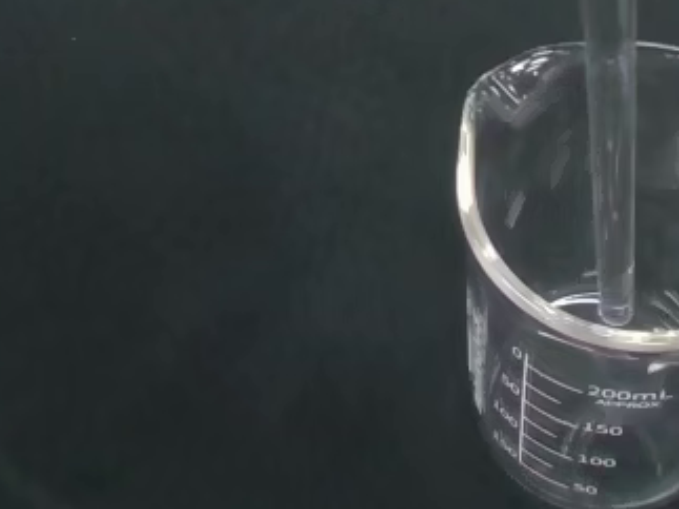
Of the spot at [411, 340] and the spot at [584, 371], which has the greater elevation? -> The spot at [584, 371].
